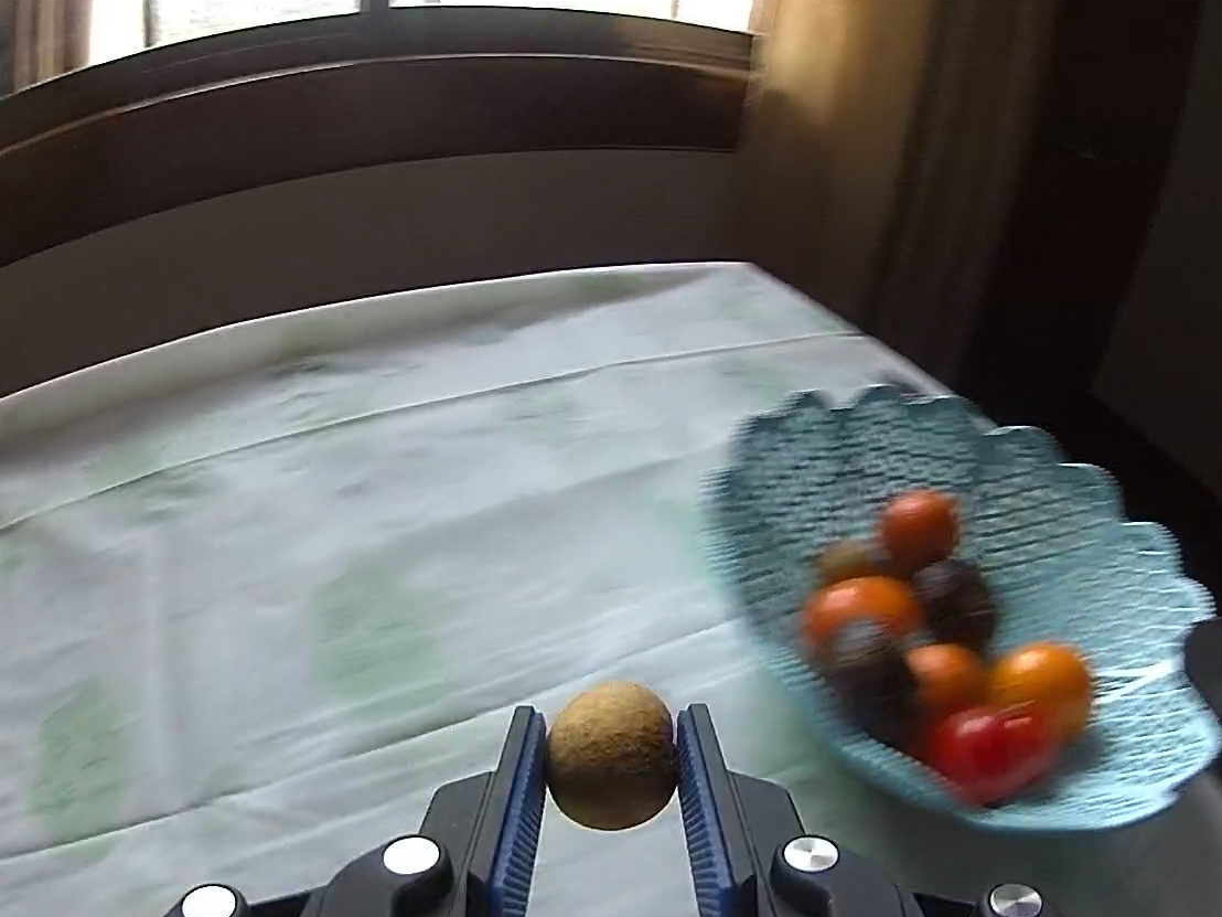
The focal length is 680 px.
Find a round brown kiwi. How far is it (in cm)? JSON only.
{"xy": [612, 754], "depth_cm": 11.1}
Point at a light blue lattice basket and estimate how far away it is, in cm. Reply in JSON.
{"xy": [851, 456], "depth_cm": 29.0}
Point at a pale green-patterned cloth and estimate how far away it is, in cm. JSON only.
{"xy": [233, 621], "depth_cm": 23.0}
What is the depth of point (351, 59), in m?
0.557
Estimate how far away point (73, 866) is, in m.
0.149
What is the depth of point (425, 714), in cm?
21.4
